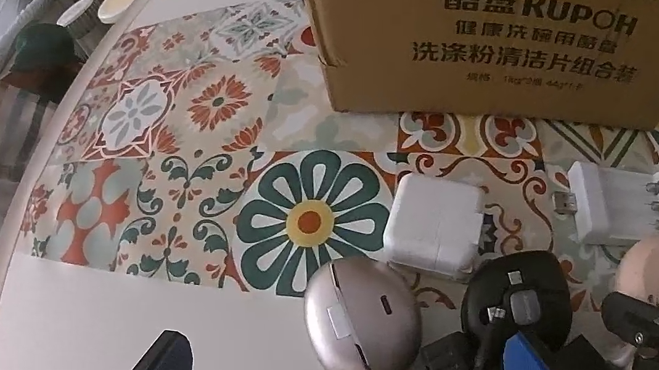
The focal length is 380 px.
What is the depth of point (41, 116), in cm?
35.6
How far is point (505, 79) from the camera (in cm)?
18.8
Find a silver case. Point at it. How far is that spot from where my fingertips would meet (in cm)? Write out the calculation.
Where the fingertips would meet: at (347, 325), depth ≈ 13.1 cm
Silver case: at (362, 332), depth ≈ 15.4 cm
Ahead = object depth - fingertip depth = 15.4 - 13.1 = 2.3 cm
Right of the fingertips ≈ 0.6 cm
Down from the fingertips ≈ 0.9 cm
Straight-line distance = √(ahead² + right² + down²) = √(2.3² + 0.6² + 0.9²) = 2.5 cm
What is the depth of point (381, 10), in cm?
15.9
